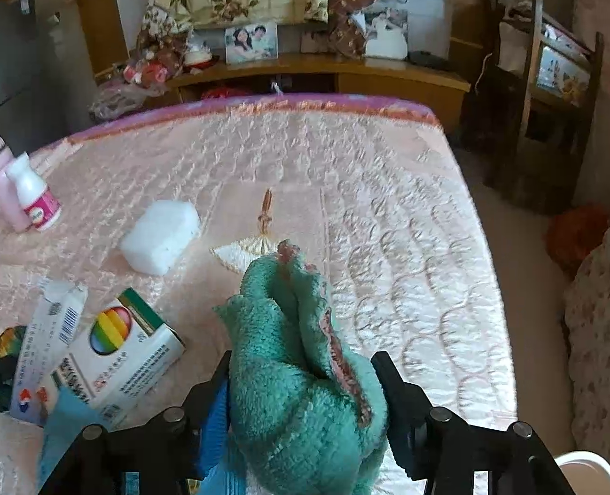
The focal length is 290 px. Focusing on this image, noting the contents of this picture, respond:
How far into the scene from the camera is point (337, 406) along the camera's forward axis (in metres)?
0.072

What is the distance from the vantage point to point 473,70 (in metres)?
1.050

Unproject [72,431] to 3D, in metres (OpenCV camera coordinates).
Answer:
(-0.116, 0.085, 0.085)

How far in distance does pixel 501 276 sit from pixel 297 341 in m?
0.880

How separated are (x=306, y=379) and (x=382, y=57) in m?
1.483

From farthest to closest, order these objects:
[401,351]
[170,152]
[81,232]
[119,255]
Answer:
[170,152]
[81,232]
[119,255]
[401,351]

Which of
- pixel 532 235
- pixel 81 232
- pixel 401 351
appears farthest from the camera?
pixel 532 235

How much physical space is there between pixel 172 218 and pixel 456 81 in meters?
1.218

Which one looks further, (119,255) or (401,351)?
(119,255)

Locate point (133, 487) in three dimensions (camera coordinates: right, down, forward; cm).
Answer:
(-7.2, 9.6, 7.3)

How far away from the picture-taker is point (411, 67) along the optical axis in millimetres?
1031

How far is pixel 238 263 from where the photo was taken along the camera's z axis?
20.7 cm

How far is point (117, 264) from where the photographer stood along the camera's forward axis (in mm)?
215

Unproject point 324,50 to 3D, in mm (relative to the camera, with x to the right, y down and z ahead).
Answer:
(99, -978, 1186)

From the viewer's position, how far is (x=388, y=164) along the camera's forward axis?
0.988ft

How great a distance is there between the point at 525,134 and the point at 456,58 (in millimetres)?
571

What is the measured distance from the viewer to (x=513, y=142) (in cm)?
85.0

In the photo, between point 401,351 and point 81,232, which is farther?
point 81,232

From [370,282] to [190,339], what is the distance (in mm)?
123

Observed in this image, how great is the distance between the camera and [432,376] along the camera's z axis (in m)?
0.141

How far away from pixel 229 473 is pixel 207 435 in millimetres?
55

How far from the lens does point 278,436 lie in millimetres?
69

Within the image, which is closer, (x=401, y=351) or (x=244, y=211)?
(x=401, y=351)
